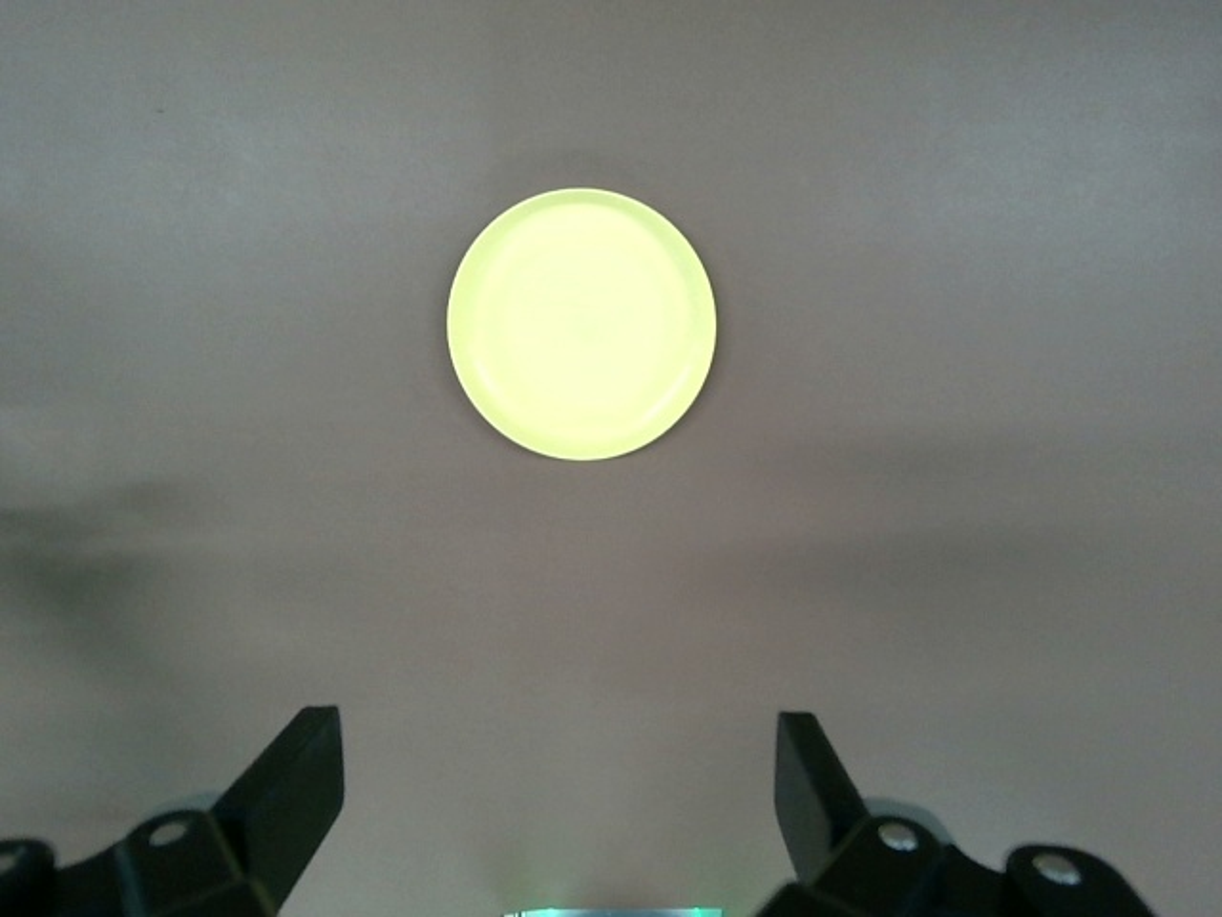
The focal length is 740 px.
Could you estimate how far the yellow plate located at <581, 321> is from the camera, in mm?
522 millimetres

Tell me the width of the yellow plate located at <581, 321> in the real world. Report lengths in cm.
18.8 centimetres

